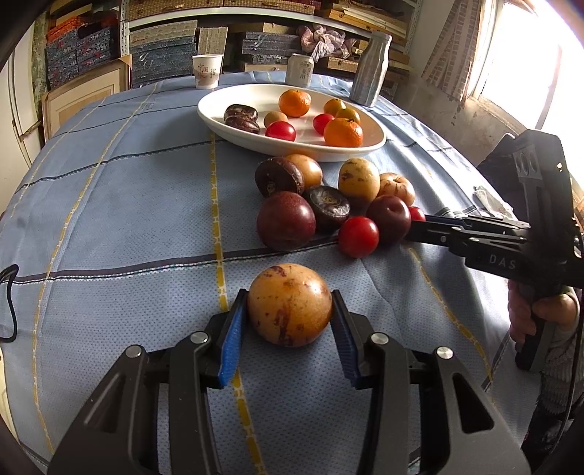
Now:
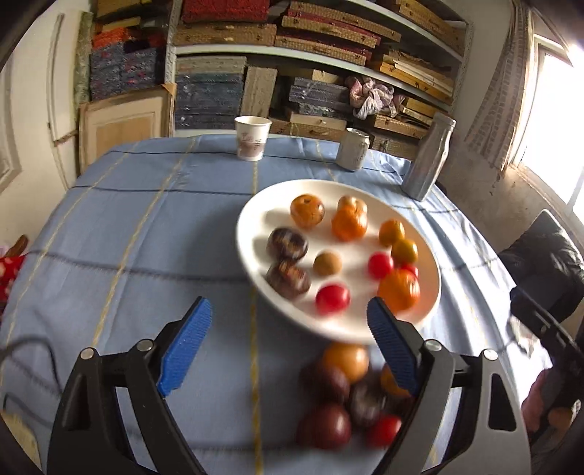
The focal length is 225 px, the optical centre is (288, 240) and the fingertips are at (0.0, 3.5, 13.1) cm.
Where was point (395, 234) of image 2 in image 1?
[337, 106]
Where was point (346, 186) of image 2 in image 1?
[291, 86]
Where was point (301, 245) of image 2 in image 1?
[252, 112]
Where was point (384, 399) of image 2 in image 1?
[347, 204]
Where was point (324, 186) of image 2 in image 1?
[272, 87]
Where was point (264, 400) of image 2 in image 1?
[224, 209]
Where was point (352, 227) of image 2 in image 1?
[296, 101]
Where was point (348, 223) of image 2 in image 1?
[291, 99]
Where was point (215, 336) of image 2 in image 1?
[179, 177]
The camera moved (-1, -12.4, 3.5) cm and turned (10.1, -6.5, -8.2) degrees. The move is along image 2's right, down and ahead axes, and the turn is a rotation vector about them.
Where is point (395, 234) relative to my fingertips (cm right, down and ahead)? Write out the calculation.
In image 1: (337, 106)
Lens distortion: too large to triangulate
Depth ≈ 27.3 cm
Right of the camera ≈ 14.1 cm
Down from the camera ≈ -0.8 cm
From the fingertips = (right, down, depth) - fingertips = (14.1, -0.8, 27.3) - (0.0, 3.5, 13.1) = (14.1, -4.3, 14.2) cm
Would the fingertips close on that exact spot? no
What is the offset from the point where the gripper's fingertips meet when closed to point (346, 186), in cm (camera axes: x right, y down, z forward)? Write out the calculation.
In image 1: (291, 86)
Lens distortion: too large to triangulate
Depth ≈ 34.3 cm
Right of the camera ≈ 9.2 cm
Down from the camera ≈ -8.6 cm
From the fingertips = (right, down, depth) - fingertips = (9.2, -8.6, 34.3) - (0.0, 3.5, 13.1) = (9.2, -12.1, 21.2) cm
Would the fingertips close on that exact spot? no
